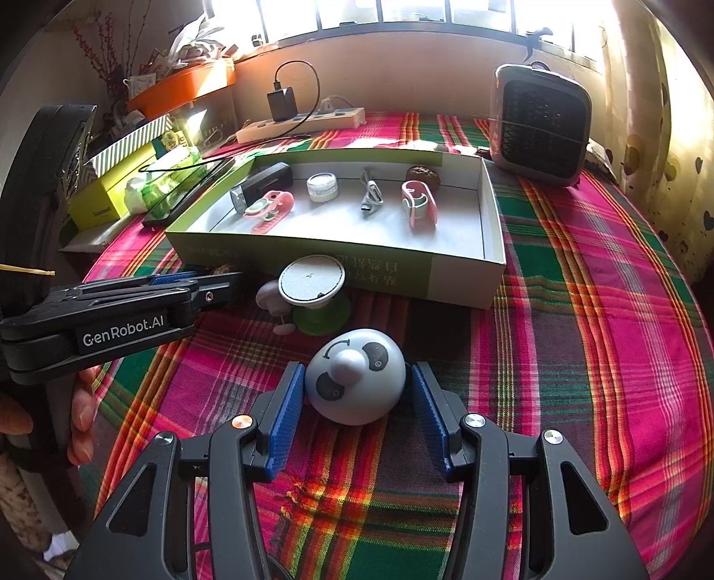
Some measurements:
- Need depth of the shallow white box @ (x=464, y=277) from the camera. Report lengths in mm.
- About 130 mm.
- Now find how far the pink heater @ (x=540, y=125) is from the white panda-faced dome @ (x=357, y=375). Report lengths in mm.
- About 295 mm.
- Am I right that the pink heater @ (x=540, y=125) is closer to the camera than the point at (x=313, y=465), or not? Return a boolean.
- False
- i need the depth for the white panda-faced dome @ (x=357, y=375)
Report lengths in mm.
- About 106 mm.
- Looking at this photo, what's the depth of the point at (x=197, y=353), in mm?
- About 149 mm.
- Please identify which of the point at (x=260, y=182) and the point at (x=420, y=332) is nearest the camera.
- The point at (x=420, y=332).
- Give me the range from the camera to the point at (x=392, y=223). Report lengths in mm.
- About 204 mm.
